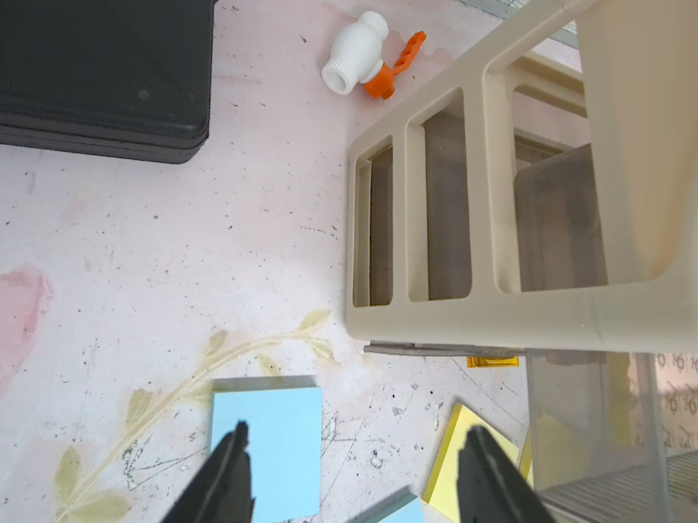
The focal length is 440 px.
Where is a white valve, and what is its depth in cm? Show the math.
Pixel: (354, 64)
Endpoints: (341, 94), (375, 12)
Span in pixels = √((375 − 341)² + (94 − 12)²) = 89 px
True span ≈ 7.4 cm
Depth = focal length × true span ÷ span in pixels = 440 × 7.4 ÷ 89 = 36.6 cm
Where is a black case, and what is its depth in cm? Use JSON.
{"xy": [26, 27], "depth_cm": 22.7}
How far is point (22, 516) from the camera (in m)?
0.234
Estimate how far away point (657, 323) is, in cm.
14.1
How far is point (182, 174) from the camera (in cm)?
31.4
